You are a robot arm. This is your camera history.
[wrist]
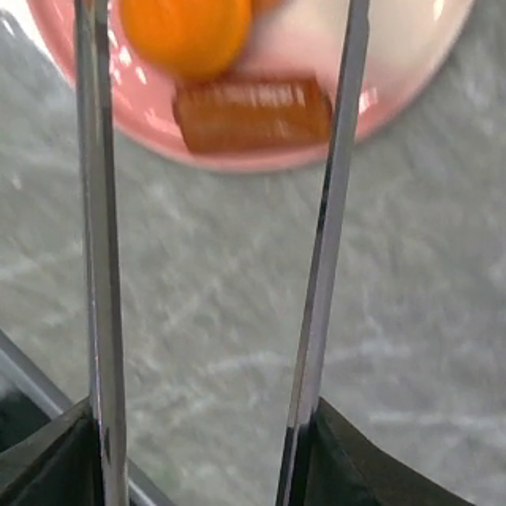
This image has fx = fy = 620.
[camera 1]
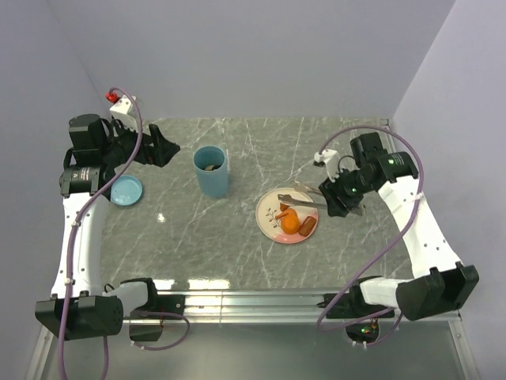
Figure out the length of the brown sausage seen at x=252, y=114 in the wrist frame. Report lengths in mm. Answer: Approx. 74 mm
